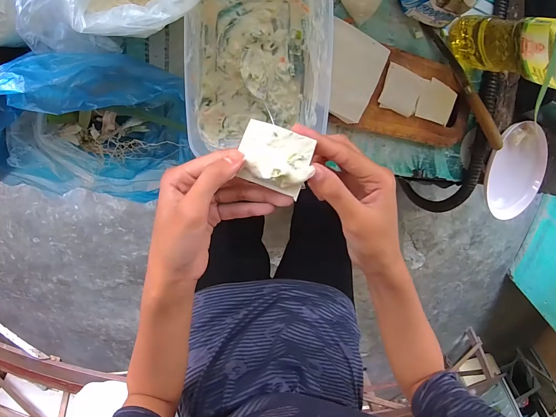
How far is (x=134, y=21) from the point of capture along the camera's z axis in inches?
7.68

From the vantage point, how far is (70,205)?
121.7cm

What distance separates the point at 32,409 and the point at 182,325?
289.6cm

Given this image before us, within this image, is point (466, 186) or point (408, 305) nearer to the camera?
point (408, 305)

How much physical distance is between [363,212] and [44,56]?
27.8 centimetres

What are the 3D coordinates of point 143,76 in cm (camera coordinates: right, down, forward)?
(-12.6, -12.6, 27.2)

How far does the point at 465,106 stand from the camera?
0.405m

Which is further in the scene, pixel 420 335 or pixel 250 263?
pixel 250 263

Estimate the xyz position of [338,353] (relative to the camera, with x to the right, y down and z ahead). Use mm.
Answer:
(99, 224, 463)

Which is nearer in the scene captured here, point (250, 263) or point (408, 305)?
point (408, 305)

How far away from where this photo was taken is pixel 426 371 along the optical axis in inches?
12.71

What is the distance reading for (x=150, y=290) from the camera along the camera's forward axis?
22.8 cm

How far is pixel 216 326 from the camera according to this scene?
44.7cm

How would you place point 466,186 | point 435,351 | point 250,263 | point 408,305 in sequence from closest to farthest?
point 408,305, point 435,351, point 466,186, point 250,263

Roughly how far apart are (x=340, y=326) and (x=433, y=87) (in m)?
0.394

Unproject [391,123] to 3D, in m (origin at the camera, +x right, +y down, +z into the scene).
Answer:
(0.153, -0.108, 0.400)

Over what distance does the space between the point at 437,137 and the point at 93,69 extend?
43.8cm

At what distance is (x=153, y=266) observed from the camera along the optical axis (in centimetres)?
22.4

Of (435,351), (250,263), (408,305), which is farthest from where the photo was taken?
(250,263)

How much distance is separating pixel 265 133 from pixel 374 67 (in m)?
0.216

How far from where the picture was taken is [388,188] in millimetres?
244

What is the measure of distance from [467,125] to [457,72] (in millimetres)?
94

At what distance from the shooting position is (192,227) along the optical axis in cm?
21.0
